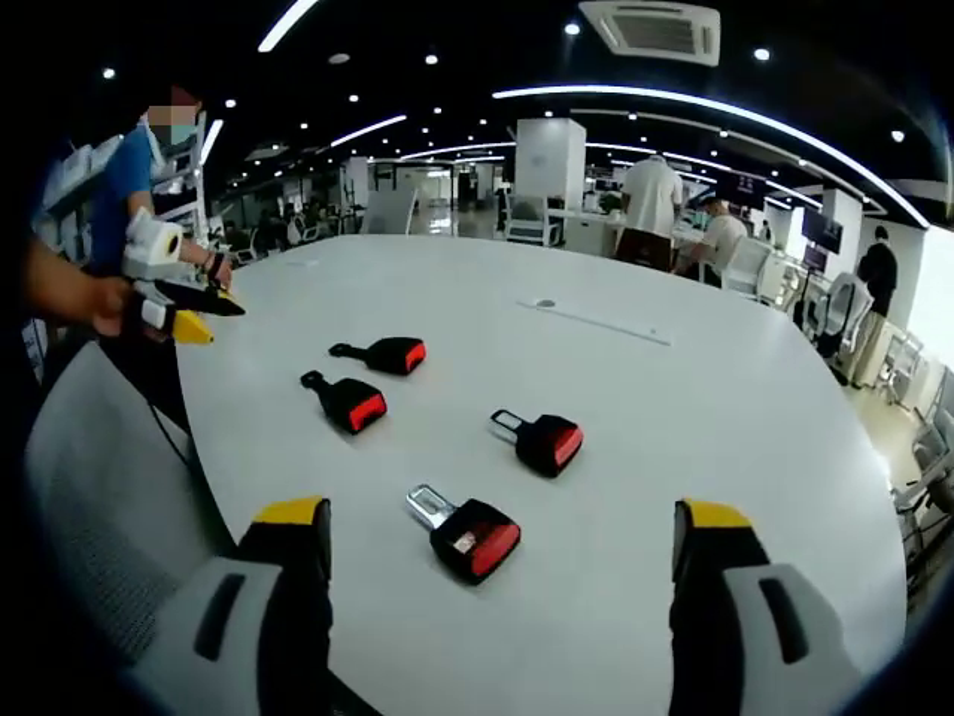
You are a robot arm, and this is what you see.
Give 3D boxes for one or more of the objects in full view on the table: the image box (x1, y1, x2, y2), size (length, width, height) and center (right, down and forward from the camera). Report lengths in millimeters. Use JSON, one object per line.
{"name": "black seat belt buckle", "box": [407, 485, 522, 585], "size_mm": [91, 49, 31], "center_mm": [-21, 120, 199]}
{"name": "black seat belt buckle", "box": [490, 409, 583, 477], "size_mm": [90, 46, 30], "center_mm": [47, 73, 278]}

